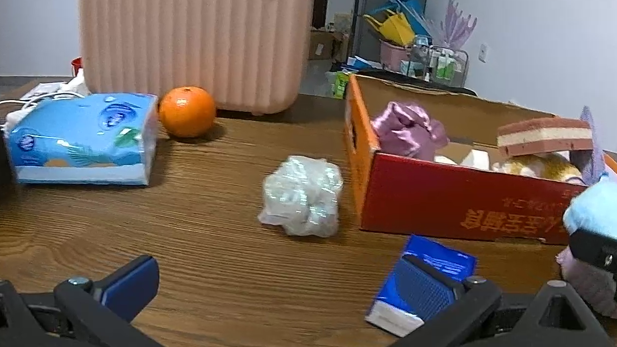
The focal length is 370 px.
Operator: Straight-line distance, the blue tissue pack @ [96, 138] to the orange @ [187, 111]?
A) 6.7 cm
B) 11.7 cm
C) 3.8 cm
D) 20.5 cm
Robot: B)
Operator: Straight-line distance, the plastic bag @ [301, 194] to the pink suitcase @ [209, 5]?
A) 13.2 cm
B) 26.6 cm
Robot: B)
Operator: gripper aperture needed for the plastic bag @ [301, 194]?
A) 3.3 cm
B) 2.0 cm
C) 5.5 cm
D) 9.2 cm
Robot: C)
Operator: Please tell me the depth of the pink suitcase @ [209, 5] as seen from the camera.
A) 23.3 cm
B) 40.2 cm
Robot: B)
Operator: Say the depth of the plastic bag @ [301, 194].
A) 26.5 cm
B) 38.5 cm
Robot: A)
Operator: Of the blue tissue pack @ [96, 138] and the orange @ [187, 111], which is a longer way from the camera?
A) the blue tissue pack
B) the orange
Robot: B)
